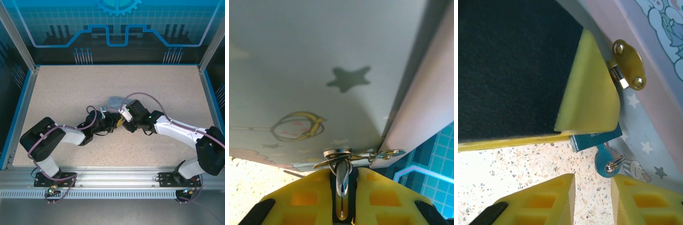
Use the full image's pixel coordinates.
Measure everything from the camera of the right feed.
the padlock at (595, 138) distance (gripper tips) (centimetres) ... 2.7
